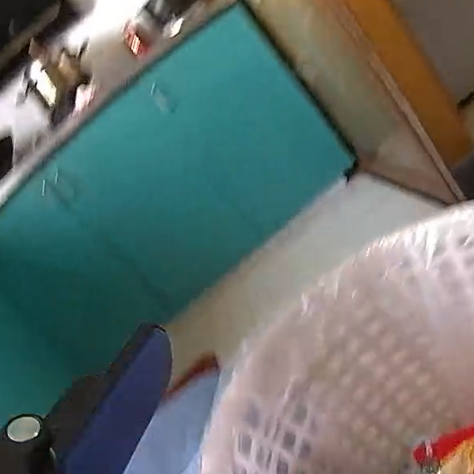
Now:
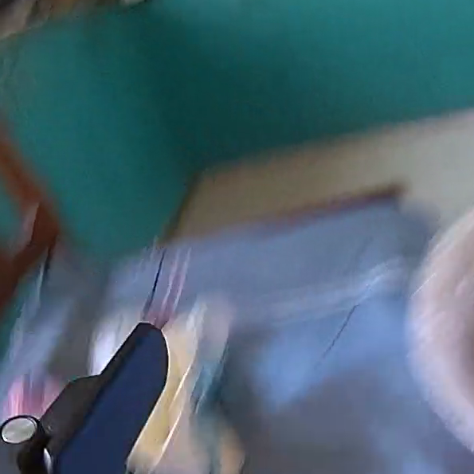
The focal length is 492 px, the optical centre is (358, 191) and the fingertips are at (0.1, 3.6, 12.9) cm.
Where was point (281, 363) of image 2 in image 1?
out of view
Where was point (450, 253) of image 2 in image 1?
[218, 429]
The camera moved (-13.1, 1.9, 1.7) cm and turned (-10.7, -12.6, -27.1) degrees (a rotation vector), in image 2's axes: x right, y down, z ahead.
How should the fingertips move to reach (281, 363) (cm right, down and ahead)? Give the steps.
Match in image 1: out of view, so can't triangulate
Depth by eye ≈ 32.8 cm
Right of the camera ≈ -5.4 cm
Down from the camera ≈ 12.1 cm
From the fingertips = (right, down, depth) - fingertips = (-5.4, 12.1, 32.8) - (0.1, 3.6, 12.9) = (-5.5, 8.5, 19.9) cm
Is that point where the fingertips would close? no
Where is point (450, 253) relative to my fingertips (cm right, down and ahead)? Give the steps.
Match in image 1: (218, 429)
Lens distortion: too large to triangulate
Depth by eye ≈ 30.0 cm
Right of the camera = (x - centre x) * depth / focal length = (450 - 358) * 30.0 / 492 = 5.6 cm
Down from the camera = (y - centre y) * depth / focal length = (253 - 191) * 30.0 / 492 = 3.8 cm
From the fingertips = (right, down, depth) - fingertips = (5.6, 3.8, 30.0) - (0.1, 3.6, 12.9) = (5.5, 0.2, 17.1) cm
Is that point where the fingertips would close? no
